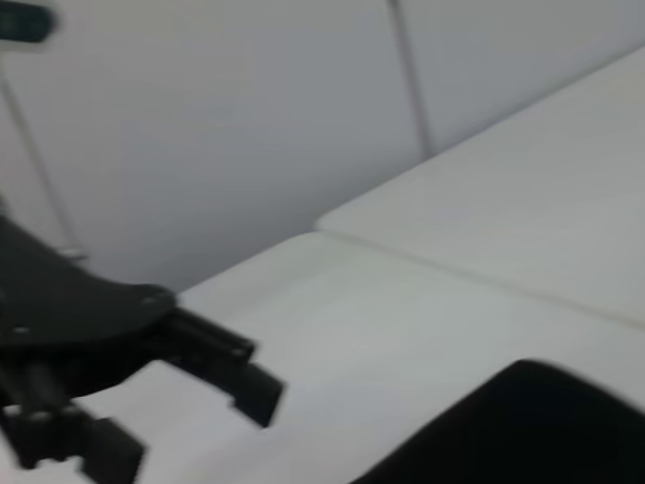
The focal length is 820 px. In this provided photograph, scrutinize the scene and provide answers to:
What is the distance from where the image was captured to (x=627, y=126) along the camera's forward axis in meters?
0.799

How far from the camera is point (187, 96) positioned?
2.490ft

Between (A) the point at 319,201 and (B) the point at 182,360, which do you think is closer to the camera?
(B) the point at 182,360

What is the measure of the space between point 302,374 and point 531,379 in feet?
0.525

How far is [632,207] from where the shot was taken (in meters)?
0.637

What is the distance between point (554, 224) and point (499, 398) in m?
0.232

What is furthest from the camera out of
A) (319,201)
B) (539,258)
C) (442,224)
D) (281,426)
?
(319,201)

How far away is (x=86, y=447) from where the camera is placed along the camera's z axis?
29.8cm

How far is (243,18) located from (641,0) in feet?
1.677

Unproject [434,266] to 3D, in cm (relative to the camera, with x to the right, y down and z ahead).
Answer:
(8.8, 1.9, 65.0)

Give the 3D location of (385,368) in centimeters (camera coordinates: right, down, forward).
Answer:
(4.1, 8.2, 53.1)

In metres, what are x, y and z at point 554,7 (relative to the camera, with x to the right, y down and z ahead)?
(0.258, -0.261, 0.940)

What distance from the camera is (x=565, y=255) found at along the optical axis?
599 millimetres

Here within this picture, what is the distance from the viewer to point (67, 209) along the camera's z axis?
72.6 cm

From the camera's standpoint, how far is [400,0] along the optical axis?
33.38 inches

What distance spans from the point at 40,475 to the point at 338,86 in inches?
18.62

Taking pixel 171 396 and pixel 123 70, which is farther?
pixel 123 70

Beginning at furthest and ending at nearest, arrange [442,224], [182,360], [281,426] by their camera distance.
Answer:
[442,224]
[281,426]
[182,360]

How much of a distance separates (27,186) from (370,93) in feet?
1.146

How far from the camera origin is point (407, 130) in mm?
886

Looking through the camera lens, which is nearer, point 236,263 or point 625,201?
point 625,201

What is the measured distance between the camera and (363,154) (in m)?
0.866

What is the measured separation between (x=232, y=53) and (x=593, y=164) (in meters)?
0.342
